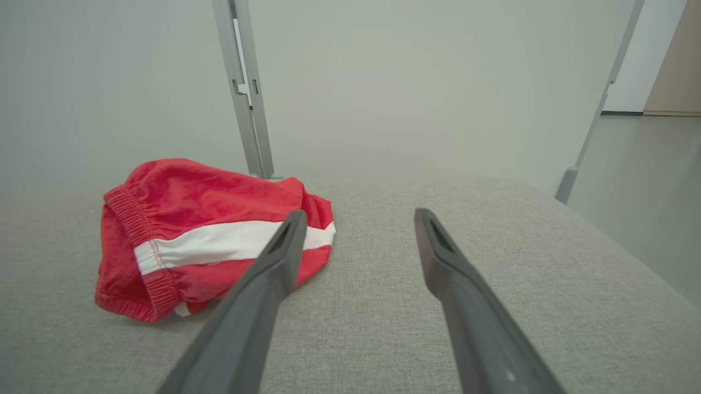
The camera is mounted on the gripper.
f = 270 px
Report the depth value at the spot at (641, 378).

18.4 centimetres

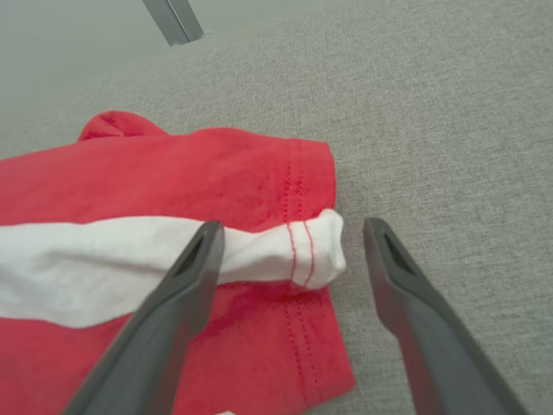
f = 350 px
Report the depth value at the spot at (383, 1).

27.6 centimetres

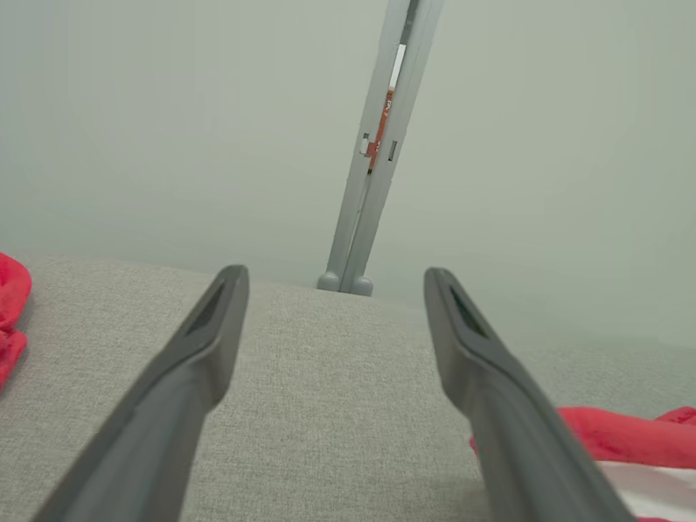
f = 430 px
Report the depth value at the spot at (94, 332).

31.6 centimetres

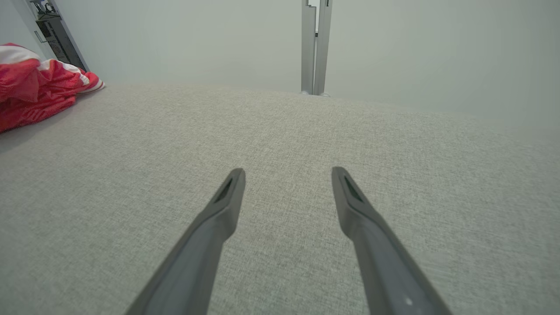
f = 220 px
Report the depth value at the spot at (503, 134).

24.9 centimetres

